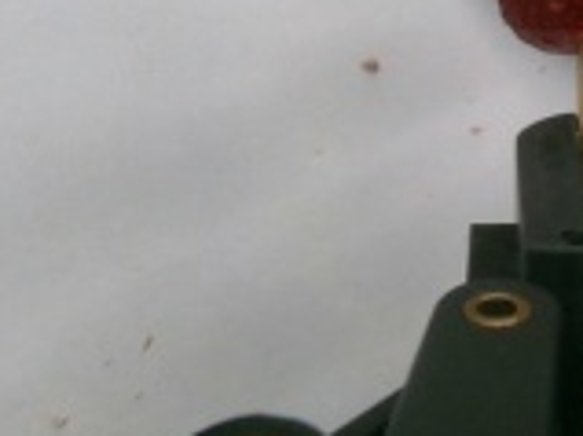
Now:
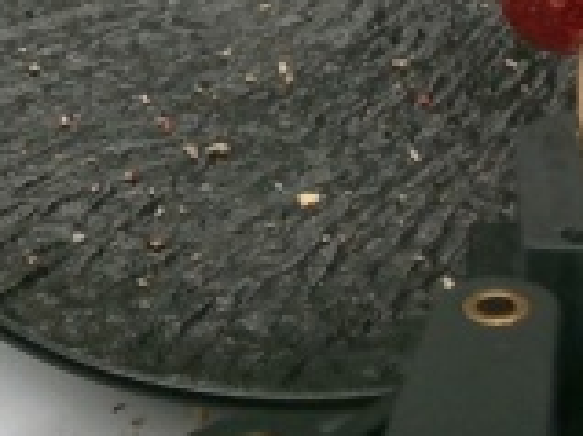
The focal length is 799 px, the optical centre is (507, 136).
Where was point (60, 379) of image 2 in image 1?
out of view
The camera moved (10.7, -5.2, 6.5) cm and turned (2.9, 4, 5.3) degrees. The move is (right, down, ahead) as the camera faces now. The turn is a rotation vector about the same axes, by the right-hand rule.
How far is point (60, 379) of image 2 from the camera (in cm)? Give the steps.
Match in image 1: out of view, so can't triangulate
Depth ≈ 15.0 cm
